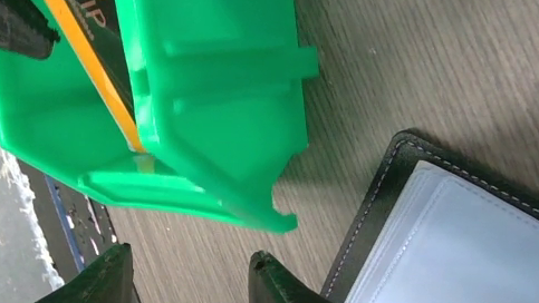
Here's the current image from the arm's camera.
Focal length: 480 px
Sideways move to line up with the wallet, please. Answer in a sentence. For the fingers to line up with the wallet, the hand should shift 8.3 cm to the right.
